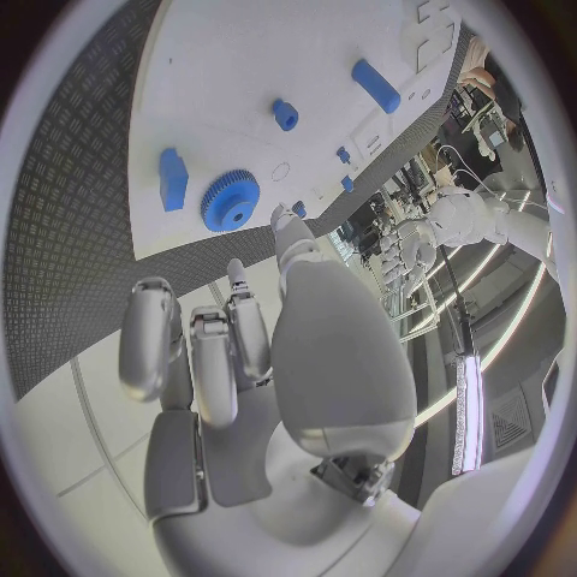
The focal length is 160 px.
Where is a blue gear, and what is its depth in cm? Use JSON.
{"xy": [233, 197], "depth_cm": 13.1}
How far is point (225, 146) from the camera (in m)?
0.098
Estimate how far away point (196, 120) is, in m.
0.068
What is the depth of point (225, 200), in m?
0.129
